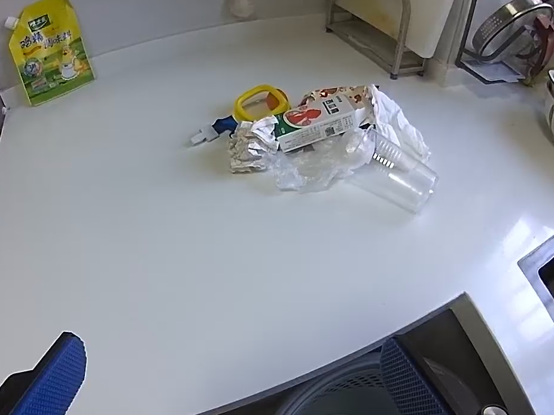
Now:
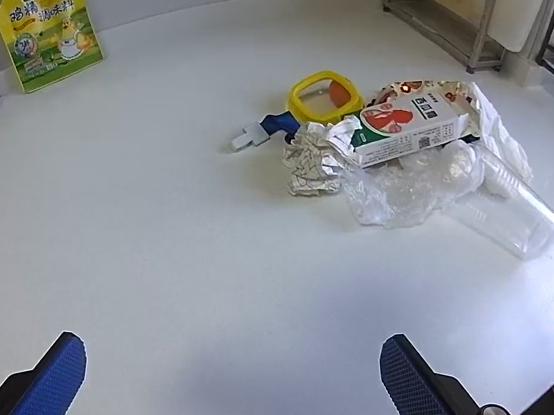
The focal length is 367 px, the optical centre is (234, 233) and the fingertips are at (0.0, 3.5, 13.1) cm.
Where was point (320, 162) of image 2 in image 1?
[247, 147]
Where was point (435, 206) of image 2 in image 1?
[337, 175]
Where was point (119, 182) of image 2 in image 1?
[109, 170]
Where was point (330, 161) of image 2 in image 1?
[254, 145]
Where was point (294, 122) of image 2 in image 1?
[234, 122]
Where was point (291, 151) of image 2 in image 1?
[232, 143]
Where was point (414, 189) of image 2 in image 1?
[320, 164]
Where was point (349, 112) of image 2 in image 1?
[276, 113]
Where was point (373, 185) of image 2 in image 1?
[289, 163]
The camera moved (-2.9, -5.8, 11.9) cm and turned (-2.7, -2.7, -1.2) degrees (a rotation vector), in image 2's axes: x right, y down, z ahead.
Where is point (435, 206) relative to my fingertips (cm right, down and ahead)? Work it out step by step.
Match in image 1: (337, 175)
Lens distortion: too large to triangulate
Depth ≈ 27.6 cm
Right of the camera ≈ 17.0 cm
Down from the camera ≈ -2.3 cm
Offset = (right, down, depth) − fingertips = (17.0, -2.3, 27.6) − (0.0, 3.5, 13.1) = (17.0, -5.8, 14.5) cm
Between the fingers? no
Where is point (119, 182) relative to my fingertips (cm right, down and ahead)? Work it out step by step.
Match in image 1: (109, 170)
Lens distortion: too large to triangulate
Depth ≈ 31.9 cm
Right of the camera ≈ -10.3 cm
Down from the camera ≈ -4.6 cm
Offset = (right, down, depth) − fingertips = (-10.3, -4.6, 31.9) − (0.0, 3.5, 13.1) = (-10.3, -8.1, 18.8) cm
Between the fingers? no
